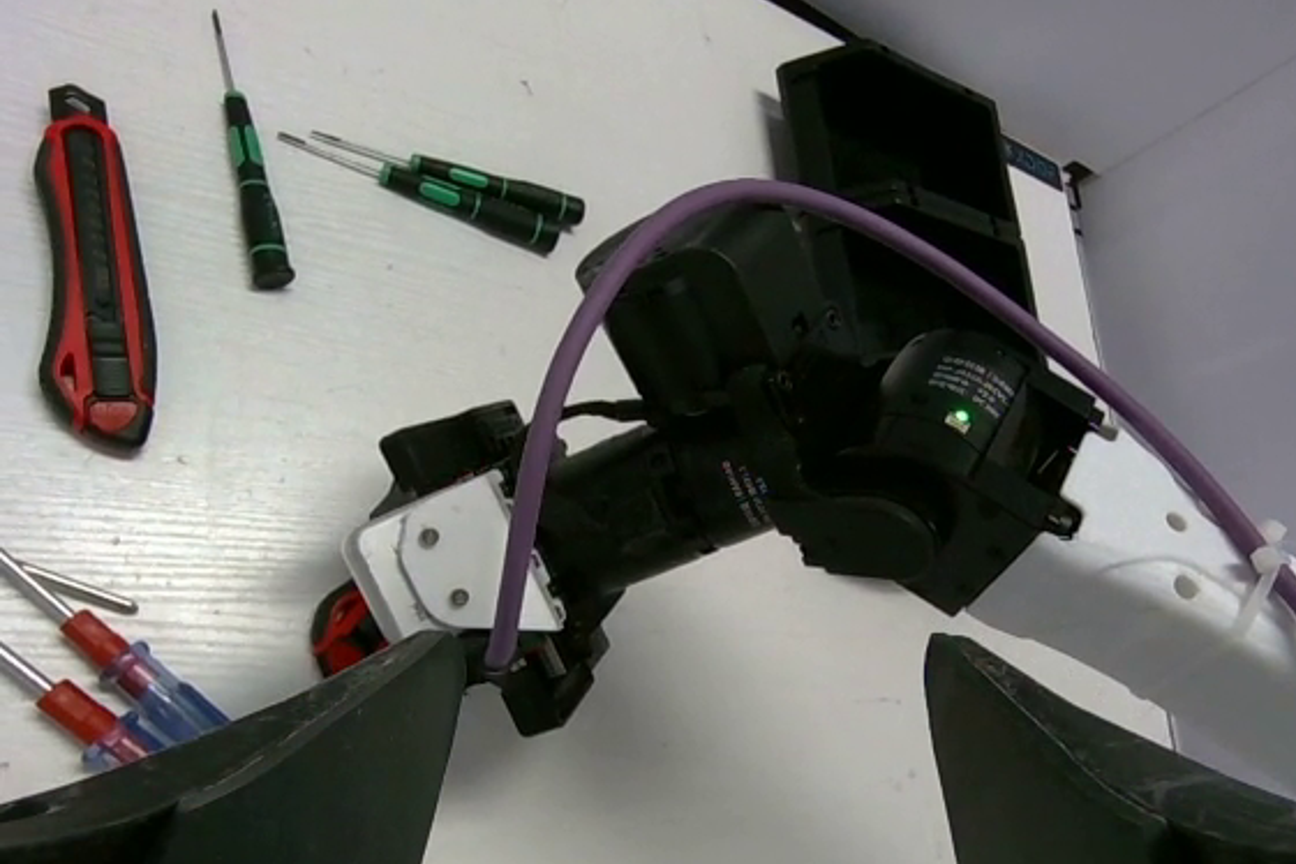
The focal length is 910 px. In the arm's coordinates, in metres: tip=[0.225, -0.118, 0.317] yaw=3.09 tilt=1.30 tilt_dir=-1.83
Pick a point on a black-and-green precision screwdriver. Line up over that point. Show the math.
Black-and-green precision screwdriver: at (500, 220)
Going straight down, the gripper lands at: (275, 787)
Offset right in the picture ≈ 0.060 m
Offset up in the picture ≈ 0.307 m
Picture right, in the arm's axes = (cos(yaw), sin(yaw)) = (cos(3.09), sin(3.09)) = (-0.999, 0.052)
Picture up, in the arm's axes = (-sin(yaw), cos(yaw)) = (-0.052, -0.999)
Move = offset right × picture right + offset up × picture up = 0.060 × (-0.999, 0.052) + 0.307 × (-0.052, -0.999) = (-0.076, -0.304) m
Target = tip + move = (0.225, -0.118) + (-0.076, -0.304) = (0.149, -0.422) m
Length of the move = √((-0.076)² + (-0.304)²) = 0.313 m
Lined up before the move (within 0.02 m)? 0.313 ≥ 0.02, so no
